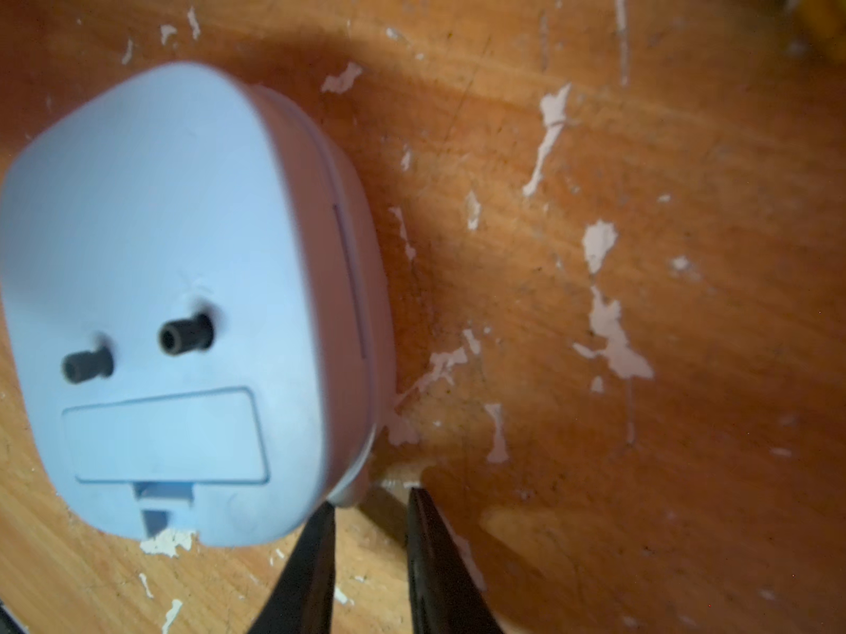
Estimate the distance between the fingertips and the shut battery cover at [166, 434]. Tell me briefly.
Answer: 0.055 meters from the fingertips.
